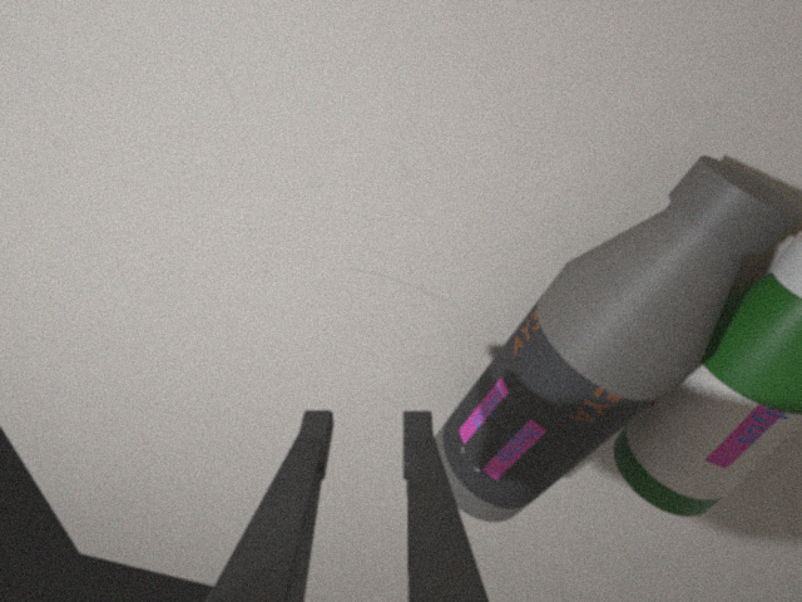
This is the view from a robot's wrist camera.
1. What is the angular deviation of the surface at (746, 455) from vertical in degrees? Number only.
85
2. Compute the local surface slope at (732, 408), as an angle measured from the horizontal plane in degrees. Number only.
33
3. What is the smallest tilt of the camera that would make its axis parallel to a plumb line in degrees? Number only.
39
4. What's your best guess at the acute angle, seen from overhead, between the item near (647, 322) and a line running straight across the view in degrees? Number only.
69
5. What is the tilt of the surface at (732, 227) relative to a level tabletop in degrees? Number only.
17
